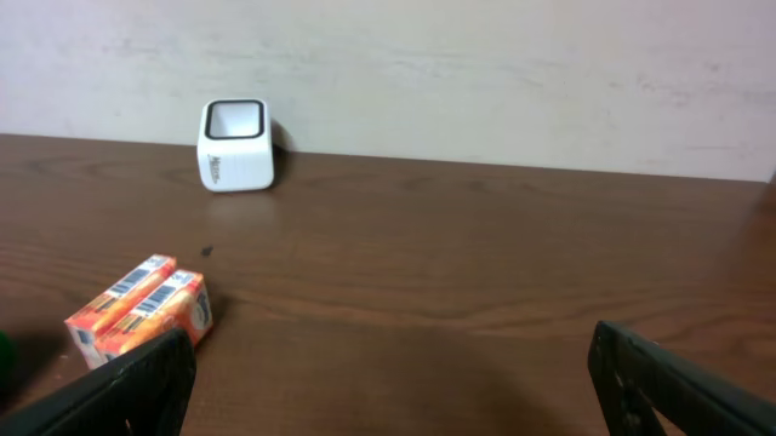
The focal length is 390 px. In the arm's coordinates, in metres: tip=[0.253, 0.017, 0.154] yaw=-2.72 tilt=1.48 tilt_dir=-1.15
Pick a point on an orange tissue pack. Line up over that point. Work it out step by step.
Orange tissue pack: at (173, 308)
Spot straight below the gripper: below the image
Gap right in the image ≈ -0.138 m
Gap up in the image ≈ 0.128 m
Image right, in the arm's axes = (cos(yaw), sin(yaw)) = (cos(-2.72), sin(-2.72)) = (-0.912, -0.409)
Image up, in the arm's axes = (-sin(yaw), cos(yaw)) = (0.409, -0.912)
Move = gap right × image right + gap up × image up = -0.138 × (-0.912, -0.409) + 0.128 × (0.409, -0.912) = (0.178, -0.060) m
New position = tip + move = (0.253, 0.017) + (0.178, -0.060) = (0.431, -0.043) m
Distance to move = √(0.178² + (-0.060)²) = 0.188 m
Lined up before moving (within 0.02 m)? 0.188 ≥ 0.02, so no
